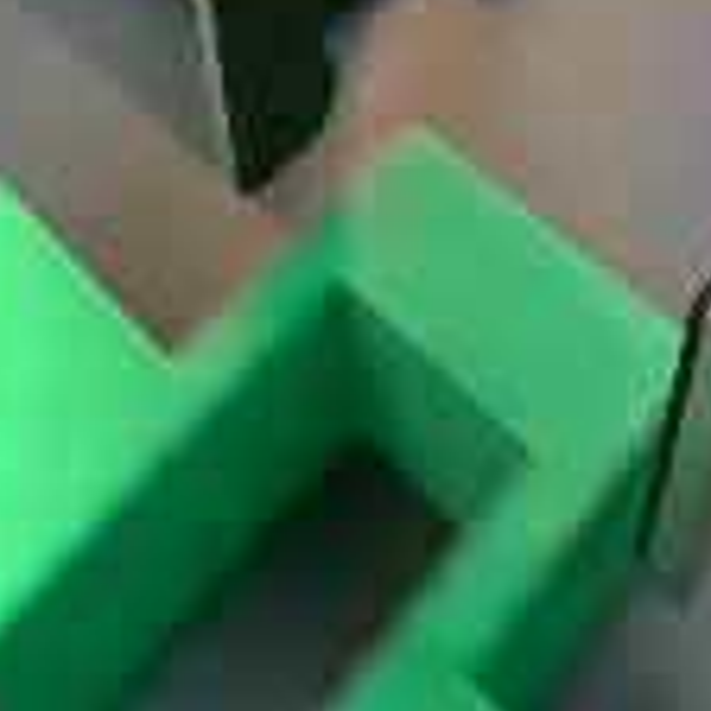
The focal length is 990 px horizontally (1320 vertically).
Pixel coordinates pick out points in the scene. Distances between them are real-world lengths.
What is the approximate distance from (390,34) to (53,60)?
8.1 cm

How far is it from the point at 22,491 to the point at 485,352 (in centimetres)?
7.1

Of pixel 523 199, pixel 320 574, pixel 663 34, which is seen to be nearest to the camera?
pixel 320 574

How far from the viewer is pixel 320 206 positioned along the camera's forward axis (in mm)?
216

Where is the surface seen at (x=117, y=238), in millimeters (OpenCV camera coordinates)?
(-50, -18, 217)

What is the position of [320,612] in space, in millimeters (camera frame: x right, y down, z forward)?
(-6, 33, 166)

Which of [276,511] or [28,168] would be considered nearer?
[276,511]

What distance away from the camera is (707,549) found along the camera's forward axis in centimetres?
13.9

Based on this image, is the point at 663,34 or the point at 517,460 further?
the point at 663,34

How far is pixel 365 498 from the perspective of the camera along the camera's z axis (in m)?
0.177

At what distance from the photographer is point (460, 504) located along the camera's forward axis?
0.168 m

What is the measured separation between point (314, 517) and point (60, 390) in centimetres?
4.7

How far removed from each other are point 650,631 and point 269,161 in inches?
3.41

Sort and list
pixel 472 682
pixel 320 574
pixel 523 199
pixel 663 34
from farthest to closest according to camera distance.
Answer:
1. pixel 663 34
2. pixel 523 199
3. pixel 320 574
4. pixel 472 682

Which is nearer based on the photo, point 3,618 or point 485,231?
point 3,618

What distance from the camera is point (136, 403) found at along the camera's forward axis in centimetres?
15.4

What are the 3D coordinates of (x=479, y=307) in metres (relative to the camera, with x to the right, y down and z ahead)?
(0.020, -0.005, 0.156)

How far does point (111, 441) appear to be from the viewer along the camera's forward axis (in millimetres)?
151

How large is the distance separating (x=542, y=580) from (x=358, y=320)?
4.9 cm

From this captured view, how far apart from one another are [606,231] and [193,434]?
0.096 meters

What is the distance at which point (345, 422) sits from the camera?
0.182 m

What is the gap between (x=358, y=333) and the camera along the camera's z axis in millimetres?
168

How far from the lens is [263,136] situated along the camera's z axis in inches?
6.97
